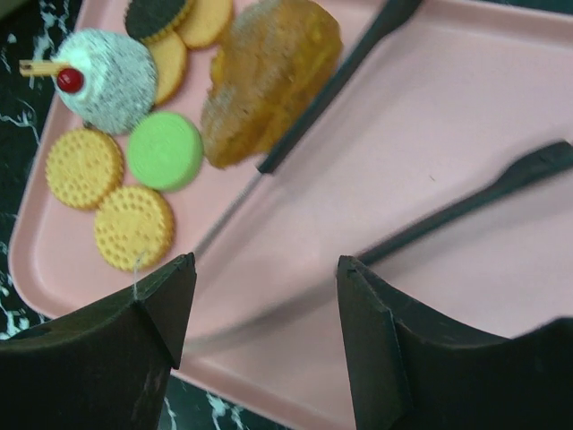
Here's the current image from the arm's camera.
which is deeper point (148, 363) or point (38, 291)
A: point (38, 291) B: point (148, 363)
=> A
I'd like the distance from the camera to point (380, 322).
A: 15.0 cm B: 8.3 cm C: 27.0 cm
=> B
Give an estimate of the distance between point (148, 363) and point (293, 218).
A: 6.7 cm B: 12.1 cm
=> B
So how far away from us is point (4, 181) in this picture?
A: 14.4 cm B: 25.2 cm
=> B
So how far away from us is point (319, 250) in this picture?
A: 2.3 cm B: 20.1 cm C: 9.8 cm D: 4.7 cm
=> B
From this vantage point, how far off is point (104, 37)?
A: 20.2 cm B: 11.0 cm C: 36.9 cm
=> A
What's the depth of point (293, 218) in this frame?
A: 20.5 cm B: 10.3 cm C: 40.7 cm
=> A
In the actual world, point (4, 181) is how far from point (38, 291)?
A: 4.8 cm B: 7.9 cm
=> B
